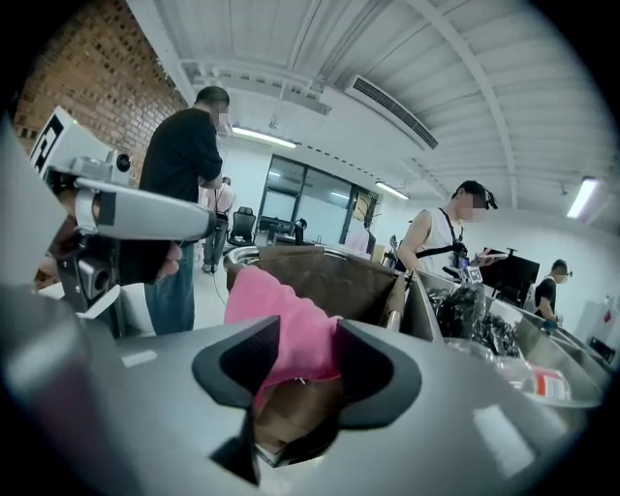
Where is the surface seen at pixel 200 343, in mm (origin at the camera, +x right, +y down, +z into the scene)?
(-48, 46, 47)

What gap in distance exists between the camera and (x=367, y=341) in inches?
2.45

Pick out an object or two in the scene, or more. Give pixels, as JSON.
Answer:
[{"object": "cloth", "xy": [302, 341]}]

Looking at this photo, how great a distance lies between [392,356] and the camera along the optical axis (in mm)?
47

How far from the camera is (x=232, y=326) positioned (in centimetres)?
6.7

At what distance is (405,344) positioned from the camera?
54 millimetres

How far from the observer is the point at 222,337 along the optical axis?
56 mm

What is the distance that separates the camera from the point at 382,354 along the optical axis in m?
0.05

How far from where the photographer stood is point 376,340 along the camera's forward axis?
0.203 feet

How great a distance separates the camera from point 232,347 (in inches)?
2.02
